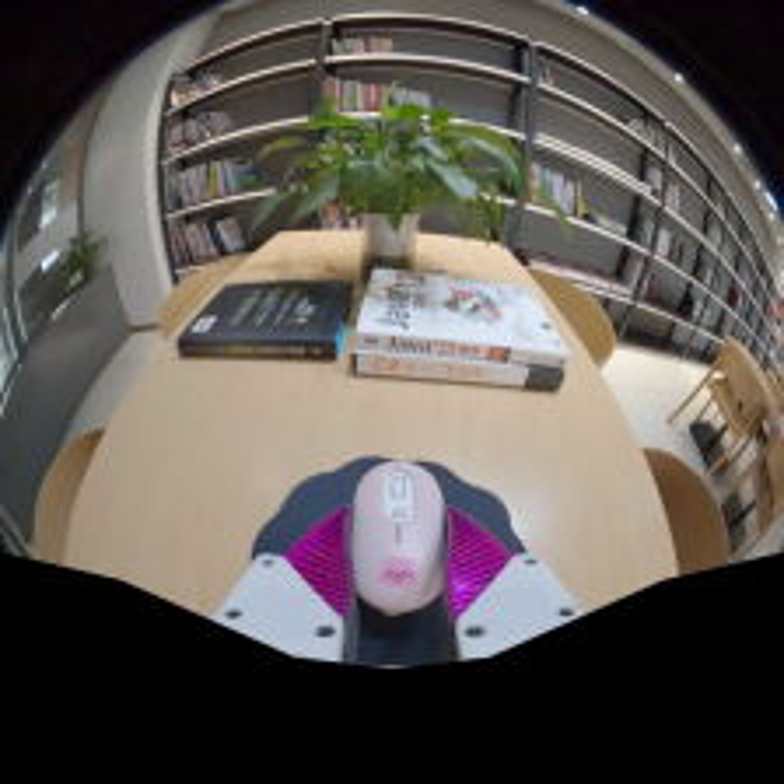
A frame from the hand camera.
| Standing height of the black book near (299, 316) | 0.031 metres |
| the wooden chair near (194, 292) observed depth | 0.642 metres |
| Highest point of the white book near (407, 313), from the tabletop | 0.053 metres |
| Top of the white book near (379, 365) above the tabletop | 0.026 metres |
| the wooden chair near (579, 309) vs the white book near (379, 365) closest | The white book |
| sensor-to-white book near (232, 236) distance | 1.650 metres |
